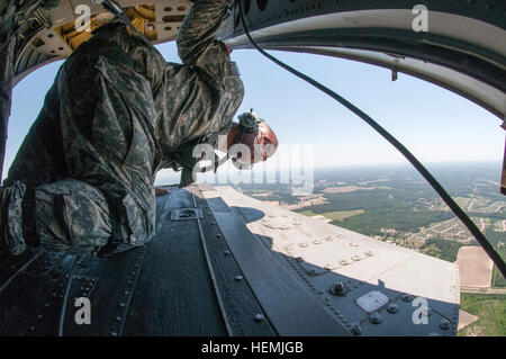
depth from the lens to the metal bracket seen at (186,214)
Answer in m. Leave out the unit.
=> 0.954
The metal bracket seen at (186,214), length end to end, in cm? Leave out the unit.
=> 11.0
